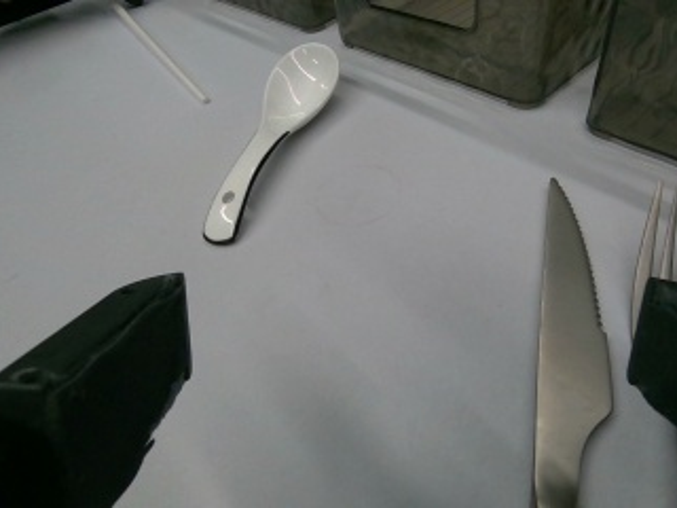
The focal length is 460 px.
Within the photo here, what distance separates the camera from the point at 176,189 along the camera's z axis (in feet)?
0.784

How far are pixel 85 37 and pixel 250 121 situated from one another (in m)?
0.253

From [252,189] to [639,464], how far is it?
18.4 centimetres

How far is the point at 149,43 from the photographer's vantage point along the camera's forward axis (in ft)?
1.214

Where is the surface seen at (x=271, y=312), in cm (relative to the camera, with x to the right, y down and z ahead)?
(-2.5, 2.2, 17.5)

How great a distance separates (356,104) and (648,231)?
0.518ft

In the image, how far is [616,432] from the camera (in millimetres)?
123

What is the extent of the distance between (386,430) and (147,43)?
0.362 meters

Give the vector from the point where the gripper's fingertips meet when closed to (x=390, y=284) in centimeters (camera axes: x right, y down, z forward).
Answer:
(0.5, 0.5, 6.0)

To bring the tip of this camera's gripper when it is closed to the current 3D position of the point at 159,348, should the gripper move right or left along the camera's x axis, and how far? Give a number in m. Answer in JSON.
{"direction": "left", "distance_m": 0.043}

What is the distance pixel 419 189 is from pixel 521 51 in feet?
0.263

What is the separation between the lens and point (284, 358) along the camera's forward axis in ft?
0.529

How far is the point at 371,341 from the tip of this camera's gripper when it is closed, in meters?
0.052

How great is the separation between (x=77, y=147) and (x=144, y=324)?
0.265 metres

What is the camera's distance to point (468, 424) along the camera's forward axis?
13.3 cm

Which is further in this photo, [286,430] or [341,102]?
[341,102]

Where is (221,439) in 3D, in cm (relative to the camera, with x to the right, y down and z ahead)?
(-3.7, 5.9, 14.7)

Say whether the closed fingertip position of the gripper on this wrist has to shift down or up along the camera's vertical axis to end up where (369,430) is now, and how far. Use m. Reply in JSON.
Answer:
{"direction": "down", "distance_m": 0.047}

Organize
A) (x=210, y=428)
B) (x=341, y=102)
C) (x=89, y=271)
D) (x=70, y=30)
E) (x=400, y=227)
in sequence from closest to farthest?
(x=210, y=428)
(x=400, y=227)
(x=89, y=271)
(x=341, y=102)
(x=70, y=30)

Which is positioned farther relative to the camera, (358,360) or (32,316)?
(32,316)

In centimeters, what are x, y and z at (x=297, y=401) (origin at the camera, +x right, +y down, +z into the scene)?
(-1.3, 4.8, 15.0)

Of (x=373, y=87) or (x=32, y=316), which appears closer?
(x=32, y=316)

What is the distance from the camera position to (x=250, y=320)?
17.5cm

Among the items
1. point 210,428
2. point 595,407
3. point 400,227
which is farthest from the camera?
point 400,227

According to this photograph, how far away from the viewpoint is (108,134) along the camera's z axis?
11.44 inches

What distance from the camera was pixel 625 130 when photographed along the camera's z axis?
0.622 ft

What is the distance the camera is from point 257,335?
0.170m
